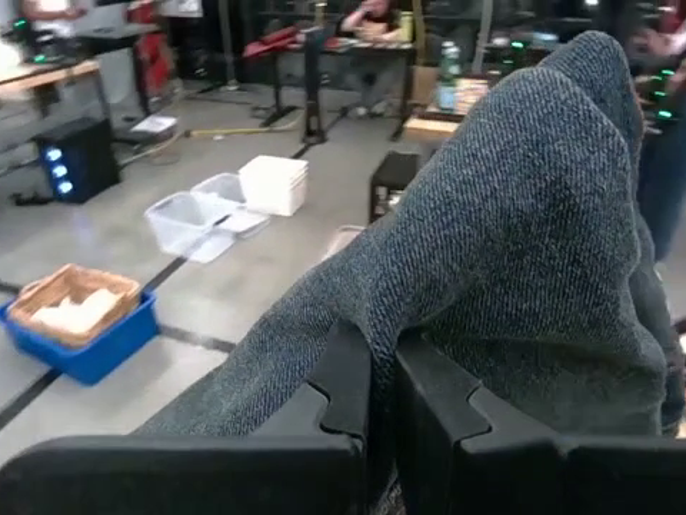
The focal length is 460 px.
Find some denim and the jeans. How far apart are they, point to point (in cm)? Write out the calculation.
Denim: at (503, 265), depth ≈ 10.4 cm
Jeans: at (373, 70), depth ≈ 455.0 cm
Gap across the image ≈ 193.1 cm
Depth gap = 455.0 - 10.4 = 444.6 cm
Total distance = sqrt(gap across the image^2 + depth gap^2) = sqrt(193.1^2 + 444.6^2) = 484.7 cm
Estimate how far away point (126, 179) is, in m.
4.093
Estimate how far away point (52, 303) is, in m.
2.376
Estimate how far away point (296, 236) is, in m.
3.131
